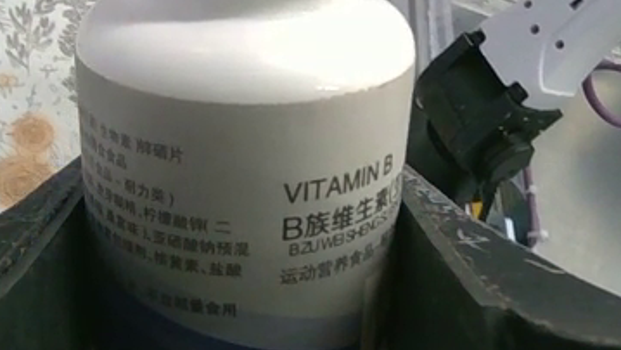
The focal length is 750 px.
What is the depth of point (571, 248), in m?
0.613
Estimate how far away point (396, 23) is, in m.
0.107
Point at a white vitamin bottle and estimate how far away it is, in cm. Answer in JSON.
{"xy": [241, 156], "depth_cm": 9.4}
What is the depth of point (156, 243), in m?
0.102
